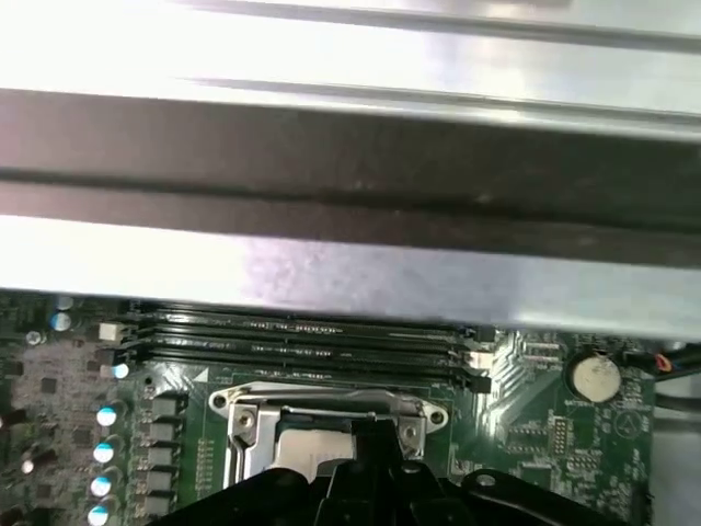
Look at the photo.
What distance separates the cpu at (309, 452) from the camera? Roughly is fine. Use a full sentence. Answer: From where the picture was taken, the cpu at (309, 452) is about 18 cm away.
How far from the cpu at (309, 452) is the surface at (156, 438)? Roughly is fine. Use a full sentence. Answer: A straight line from the surface at (156, 438) to the cpu at (309, 452) would be 6 cm long.
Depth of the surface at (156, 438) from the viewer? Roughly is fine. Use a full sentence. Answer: From the lens, the surface at (156, 438) is about 18 cm away.
